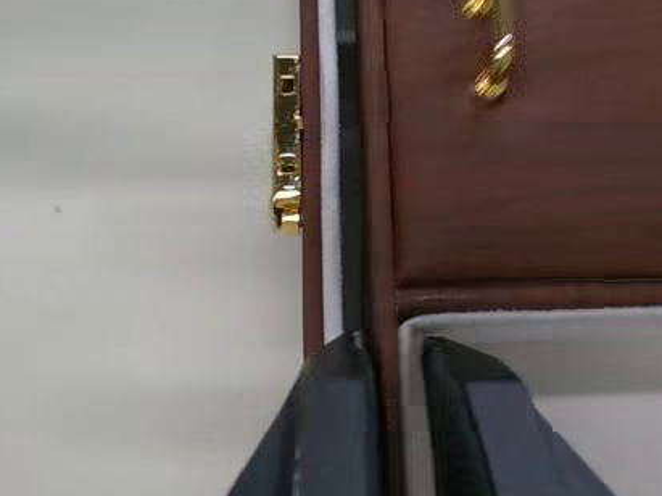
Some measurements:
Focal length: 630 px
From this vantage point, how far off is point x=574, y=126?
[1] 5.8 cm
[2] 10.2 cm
2
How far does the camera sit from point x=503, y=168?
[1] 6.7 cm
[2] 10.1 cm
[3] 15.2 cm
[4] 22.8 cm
2
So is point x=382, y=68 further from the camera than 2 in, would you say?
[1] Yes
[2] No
1
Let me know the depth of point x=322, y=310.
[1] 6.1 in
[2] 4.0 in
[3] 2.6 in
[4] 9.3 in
2
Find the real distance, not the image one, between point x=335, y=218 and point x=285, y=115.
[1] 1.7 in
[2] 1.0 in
2
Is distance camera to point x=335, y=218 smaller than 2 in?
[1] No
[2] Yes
1
